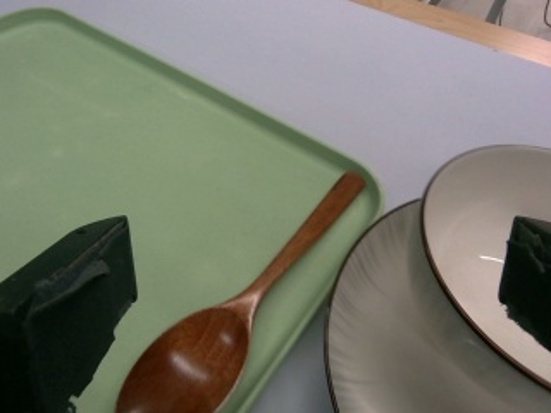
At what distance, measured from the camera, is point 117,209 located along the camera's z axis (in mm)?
230

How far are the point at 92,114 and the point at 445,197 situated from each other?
0.821 feet

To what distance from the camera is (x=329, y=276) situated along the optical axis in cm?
20.2

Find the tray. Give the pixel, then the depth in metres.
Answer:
[49,129], 0.270 metres

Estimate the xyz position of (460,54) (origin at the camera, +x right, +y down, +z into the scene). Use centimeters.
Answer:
(17.6, -14.5, 35.0)

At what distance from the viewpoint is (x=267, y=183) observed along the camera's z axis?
245mm

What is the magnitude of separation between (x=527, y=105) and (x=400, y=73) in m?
0.108

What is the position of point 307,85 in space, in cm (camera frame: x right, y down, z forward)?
(2.7, -10.2, 31.4)

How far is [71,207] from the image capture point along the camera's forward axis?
0.230 m

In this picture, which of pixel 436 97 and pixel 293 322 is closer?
pixel 293 322

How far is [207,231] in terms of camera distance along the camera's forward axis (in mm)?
222

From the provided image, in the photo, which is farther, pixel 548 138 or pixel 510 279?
pixel 548 138

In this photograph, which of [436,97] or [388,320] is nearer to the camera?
[388,320]

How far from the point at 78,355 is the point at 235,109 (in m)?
0.236

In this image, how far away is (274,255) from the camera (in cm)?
21.3

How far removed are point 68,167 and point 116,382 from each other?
147mm

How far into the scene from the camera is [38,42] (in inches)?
13.32

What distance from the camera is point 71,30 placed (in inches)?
13.72

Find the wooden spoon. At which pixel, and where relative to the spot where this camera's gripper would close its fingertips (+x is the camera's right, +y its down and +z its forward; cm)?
(255, 302), offset (-2.1, 4.2, 7.6)
